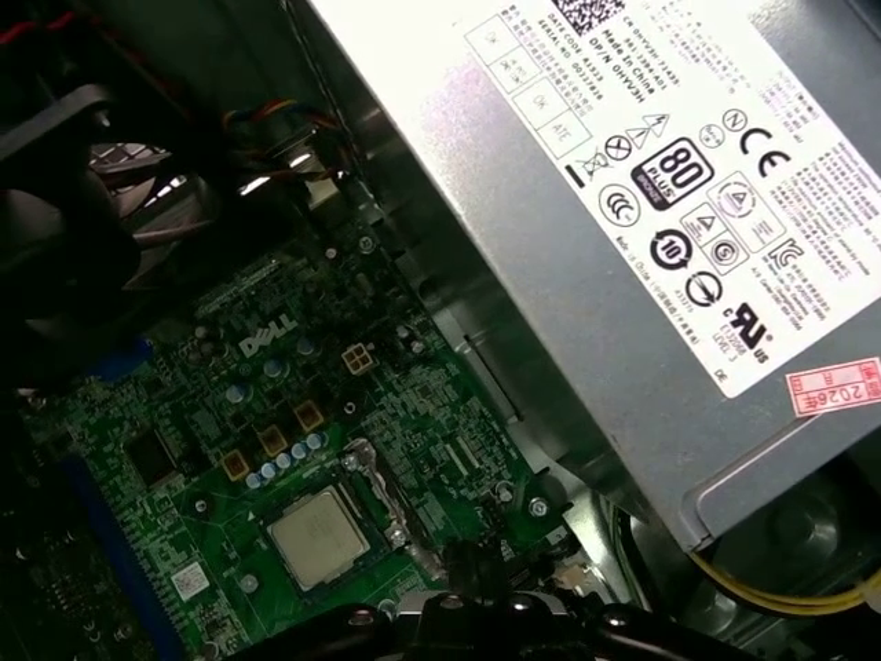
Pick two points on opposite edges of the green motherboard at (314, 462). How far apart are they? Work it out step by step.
True size: about 15.8 cm
Opposite edges: (146, 572), (462, 367)
Apparent size = sqrt((462 - 146)^2 + (572 - 367)^2) = 377 px
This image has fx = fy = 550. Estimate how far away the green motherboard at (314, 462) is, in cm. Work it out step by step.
Depth = focal length * true size / apparent size = 550 * 15.8 / 377 = 23.1 cm
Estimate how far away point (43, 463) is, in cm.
21.5
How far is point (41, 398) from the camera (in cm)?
23.4
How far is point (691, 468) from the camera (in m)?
0.085
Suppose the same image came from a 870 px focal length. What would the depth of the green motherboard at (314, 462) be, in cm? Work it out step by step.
Depth = focal length * true size / apparent size = 870 * 15.8 / 377 = 36.5 cm
